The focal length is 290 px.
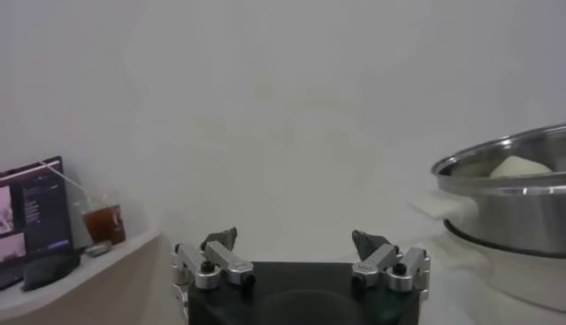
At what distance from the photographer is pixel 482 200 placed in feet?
0.958

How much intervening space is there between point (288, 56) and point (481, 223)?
539 mm

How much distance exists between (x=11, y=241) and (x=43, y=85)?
41.8cm

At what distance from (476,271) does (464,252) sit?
0.073 feet

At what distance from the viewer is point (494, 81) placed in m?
0.653

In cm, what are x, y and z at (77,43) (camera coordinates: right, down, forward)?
(-53.0, -30.7, 73.6)

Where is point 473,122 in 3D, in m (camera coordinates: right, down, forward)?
(0.435, -0.095, 0.663)

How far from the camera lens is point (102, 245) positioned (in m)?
0.613

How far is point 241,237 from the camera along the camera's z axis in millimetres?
735

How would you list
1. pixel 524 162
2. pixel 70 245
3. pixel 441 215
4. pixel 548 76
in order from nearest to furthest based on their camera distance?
pixel 441 215
pixel 524 162
pixel 548 76
pixel 70 245

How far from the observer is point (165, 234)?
0.755 meters

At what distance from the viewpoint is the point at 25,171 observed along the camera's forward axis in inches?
30.24

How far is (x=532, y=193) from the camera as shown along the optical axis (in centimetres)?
25.9

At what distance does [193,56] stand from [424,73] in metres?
0.550

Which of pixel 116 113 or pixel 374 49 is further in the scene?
pixel 116 113

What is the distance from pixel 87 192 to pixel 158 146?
9.41 inches

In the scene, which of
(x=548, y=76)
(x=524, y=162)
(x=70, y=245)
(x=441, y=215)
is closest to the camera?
(x=441, y=215)

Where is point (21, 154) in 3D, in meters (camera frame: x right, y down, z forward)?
(-0.713, -0.026, 0.781)

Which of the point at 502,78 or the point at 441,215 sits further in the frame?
the point at 502,78

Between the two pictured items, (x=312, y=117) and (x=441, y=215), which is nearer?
(x=441, y=215)

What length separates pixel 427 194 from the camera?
37.4cm

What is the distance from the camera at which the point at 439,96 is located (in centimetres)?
66.7

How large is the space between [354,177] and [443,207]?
38.3 centimetres
